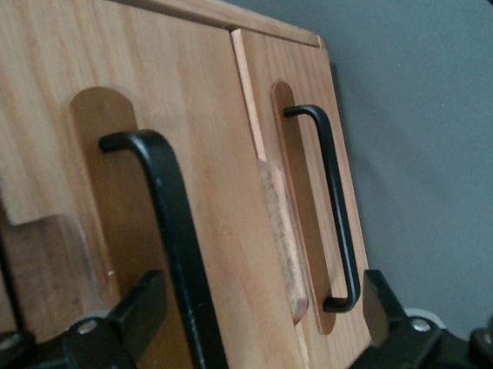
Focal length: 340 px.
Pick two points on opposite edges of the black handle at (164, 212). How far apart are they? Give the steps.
Actual size ≈ 9.4 cm
Edges: (129, 133), (223, 346)
Size in the image = √((223 − 129)² + (346 − 133)²) = 233 px
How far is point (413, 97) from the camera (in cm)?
34.1
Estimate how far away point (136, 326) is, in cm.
11.2
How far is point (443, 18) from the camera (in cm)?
31.4
